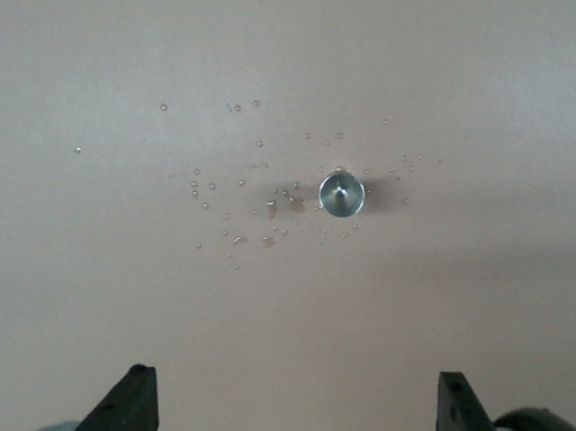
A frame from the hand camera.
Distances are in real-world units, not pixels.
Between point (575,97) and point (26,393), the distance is 843 mm.
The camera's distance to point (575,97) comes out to 578 mm.
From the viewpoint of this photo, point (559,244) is 605 mm away.
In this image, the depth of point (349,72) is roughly 598 mm.
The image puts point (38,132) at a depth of 643 mm.
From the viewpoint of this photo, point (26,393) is 698 mm away.
